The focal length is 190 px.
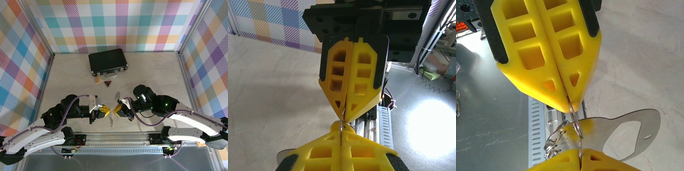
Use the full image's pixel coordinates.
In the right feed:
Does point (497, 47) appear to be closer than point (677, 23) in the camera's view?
Yes

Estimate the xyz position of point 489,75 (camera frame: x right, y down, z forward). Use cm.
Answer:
(-23.3, -3.0, 56.8)

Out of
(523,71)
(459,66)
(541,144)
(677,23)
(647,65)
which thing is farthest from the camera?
(459,66)

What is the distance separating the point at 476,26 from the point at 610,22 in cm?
46.9

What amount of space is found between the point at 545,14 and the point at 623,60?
0.40m

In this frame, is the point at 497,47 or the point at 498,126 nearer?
the point at 497,47

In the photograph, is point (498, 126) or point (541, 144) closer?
point (541, 144)

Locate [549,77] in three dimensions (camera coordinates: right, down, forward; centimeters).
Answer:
(-0.9, -0.4, 8.9)

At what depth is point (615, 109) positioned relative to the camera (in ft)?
1.32

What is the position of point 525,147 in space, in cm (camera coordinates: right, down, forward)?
(-9.4, 13.3, 41.3)

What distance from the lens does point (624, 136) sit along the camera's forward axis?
14.44 inches

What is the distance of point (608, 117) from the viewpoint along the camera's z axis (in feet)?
1.30

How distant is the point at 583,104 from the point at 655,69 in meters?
0.18

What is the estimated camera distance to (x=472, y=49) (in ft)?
2.17

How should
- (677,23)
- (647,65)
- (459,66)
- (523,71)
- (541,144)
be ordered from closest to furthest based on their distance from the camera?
(523,71) → (541,144) → (647,65) → (677,23) → (459,66)

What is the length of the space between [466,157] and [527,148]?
0.492 feet

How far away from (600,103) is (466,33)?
0.59m

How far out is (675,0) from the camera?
0.52m

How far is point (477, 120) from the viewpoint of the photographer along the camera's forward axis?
0.49 meters

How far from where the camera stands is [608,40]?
511mm

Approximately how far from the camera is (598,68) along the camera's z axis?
471 millimetres

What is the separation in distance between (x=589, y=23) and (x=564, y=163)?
2.46 inches

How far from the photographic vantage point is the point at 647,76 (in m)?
0.42
